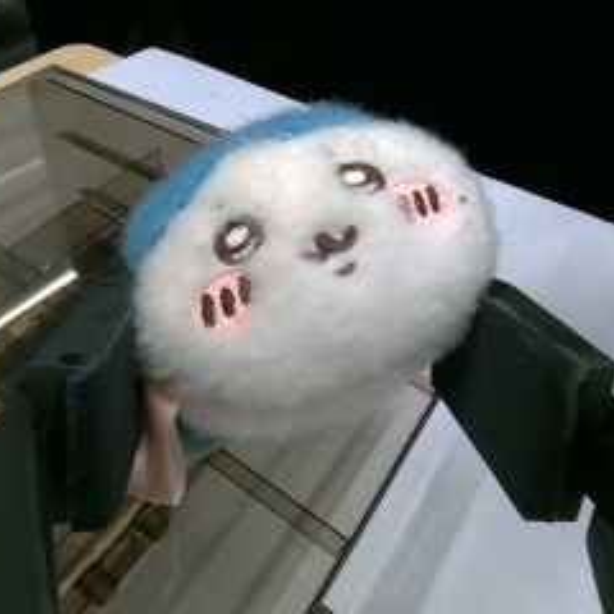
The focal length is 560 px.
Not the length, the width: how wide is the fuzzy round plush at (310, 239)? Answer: 60 mm.
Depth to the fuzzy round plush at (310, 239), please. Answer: 83 mm.
